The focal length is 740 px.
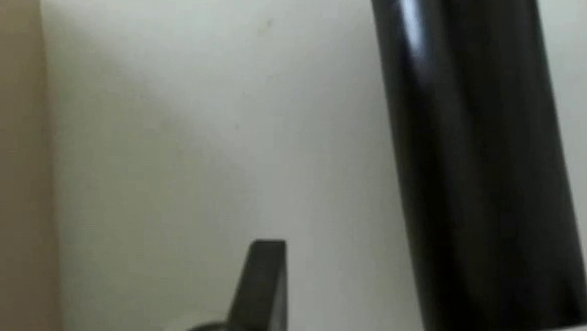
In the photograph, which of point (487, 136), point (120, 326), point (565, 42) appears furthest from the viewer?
point (565, 42)

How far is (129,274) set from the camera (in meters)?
0.188

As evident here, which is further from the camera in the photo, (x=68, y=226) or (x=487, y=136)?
(x=68, y=226)

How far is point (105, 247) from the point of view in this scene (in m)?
0.189

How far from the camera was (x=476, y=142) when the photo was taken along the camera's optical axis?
0.162 metres

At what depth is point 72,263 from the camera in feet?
0.617

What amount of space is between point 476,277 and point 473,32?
5.5cm

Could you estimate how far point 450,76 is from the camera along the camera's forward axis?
0.166 metres

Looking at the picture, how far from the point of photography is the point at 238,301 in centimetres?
12.9

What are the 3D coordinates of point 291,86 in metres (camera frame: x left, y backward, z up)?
(0.000, -0.201, 0.021)

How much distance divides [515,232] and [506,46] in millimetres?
43

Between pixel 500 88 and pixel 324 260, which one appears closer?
pixel 500 88

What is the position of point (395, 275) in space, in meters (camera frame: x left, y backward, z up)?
(-0.026, -0.189, -0.028)

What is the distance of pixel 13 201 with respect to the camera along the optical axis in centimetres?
15.8

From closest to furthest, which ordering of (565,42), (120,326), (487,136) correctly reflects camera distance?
(487,136) < (120,326) < (565,42)

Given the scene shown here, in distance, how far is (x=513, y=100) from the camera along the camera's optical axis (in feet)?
0.538

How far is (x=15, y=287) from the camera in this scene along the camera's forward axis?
0.150m

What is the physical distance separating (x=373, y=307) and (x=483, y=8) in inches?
3.06

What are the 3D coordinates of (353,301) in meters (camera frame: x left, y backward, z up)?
(-0.015, -0.187, -0.035)

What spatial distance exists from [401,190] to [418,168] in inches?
0.44

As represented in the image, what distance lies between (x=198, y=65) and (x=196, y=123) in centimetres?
1.6

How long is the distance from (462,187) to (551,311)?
33 mm

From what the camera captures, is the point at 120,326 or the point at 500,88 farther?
the point at 120,326
